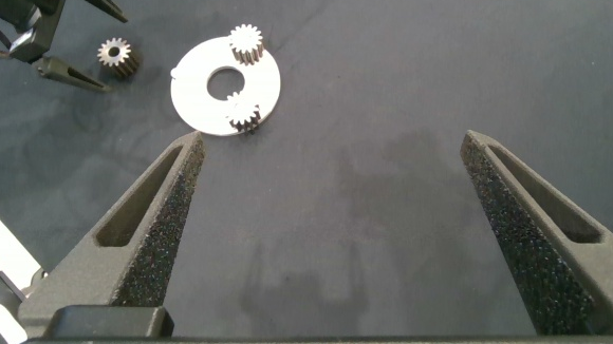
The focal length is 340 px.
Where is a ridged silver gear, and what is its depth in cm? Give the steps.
Pixel: (243, 116)
Edge pixels: (229, 111), (259, 113)
Size in the image = √((259 - 229)² + (113 - 111)²) = 30 px
Physical size ≈ 3.5 cm
Distance from the camera = focal length · physical size / size in the image = 340 · 3.5 / 30 = 39.7 cm
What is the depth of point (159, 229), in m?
0.087
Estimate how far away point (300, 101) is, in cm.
42.9
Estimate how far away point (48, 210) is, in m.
0.395
